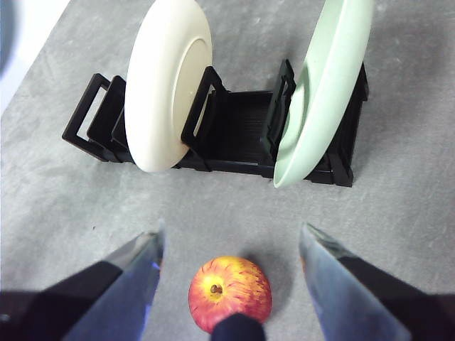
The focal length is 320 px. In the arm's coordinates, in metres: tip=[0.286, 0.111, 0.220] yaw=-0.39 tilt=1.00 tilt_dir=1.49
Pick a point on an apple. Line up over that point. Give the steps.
Apple: pixel (229, 285)
Spot straight below the gripper: (325, 309)
Gap right in the image ~ -0.066 m
Gap up in the image ~ 0.012 m
Image right, in the arm's axes = (cos(yaw), sin(yaw)) = (cos(-0.39), sin(-0.39)) = (0.925, -0.380)
Image up, in the arm's axes = (-sin(yaw), cos(yaw)) = (0.380, 0.925)
Move = gap right * image right + gap up * image up = -0.066 * (0.925, -0.380) + 0.012 * (0.380, 0.925) = (-0.056, 0.036) m
New position = tip + move = (0.286, 0.111) + (-0.056, 0.036) = (0.230, 0.147) m
Distance to move = sqrt((-0.056)**2 + 0.036**2) = 0.067 m
Lined up already (within 0.02 m)? 0.067 >= 0.02, so no
